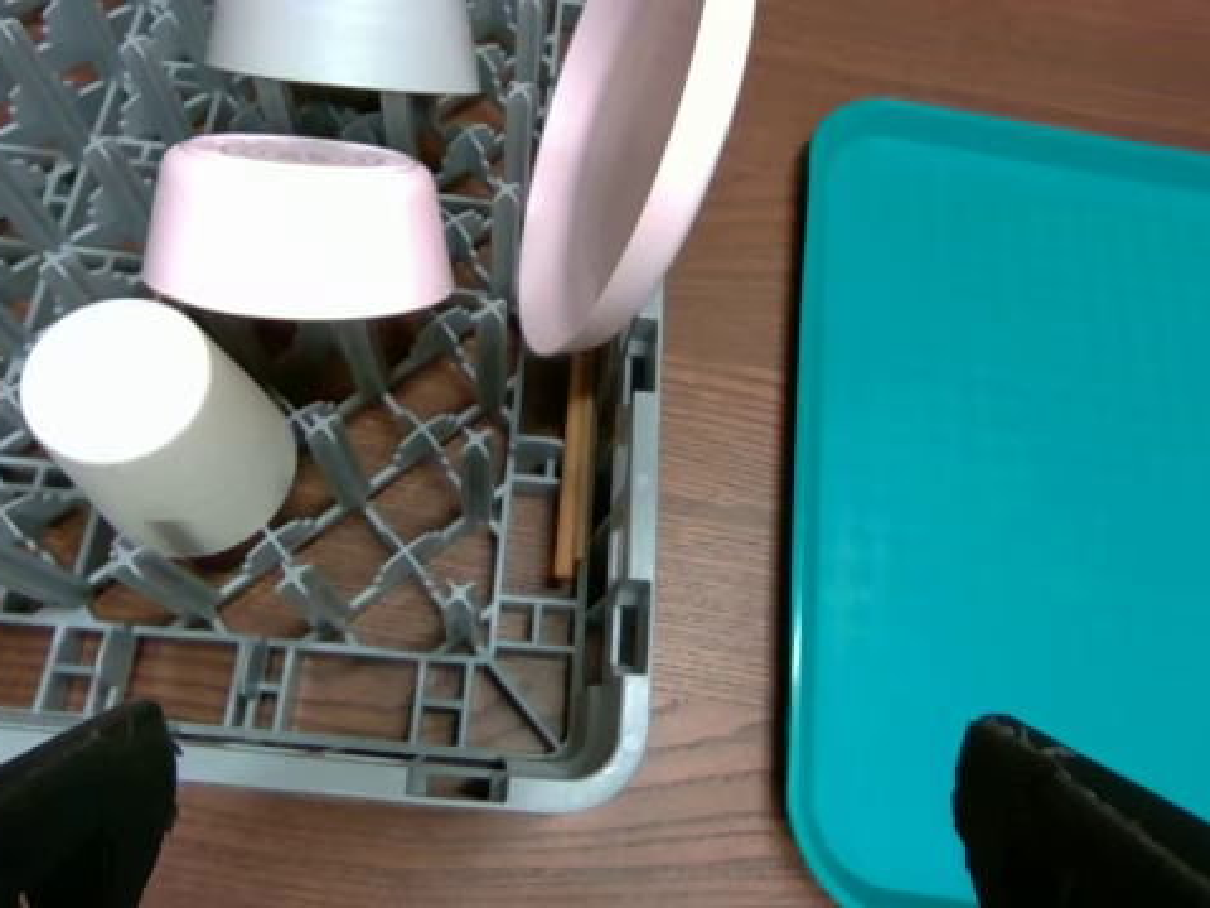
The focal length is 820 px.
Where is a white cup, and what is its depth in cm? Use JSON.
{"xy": [155, 419], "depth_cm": 24.9}
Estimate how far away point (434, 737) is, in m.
0.323
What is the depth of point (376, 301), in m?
0.287
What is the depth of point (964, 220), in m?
0.448
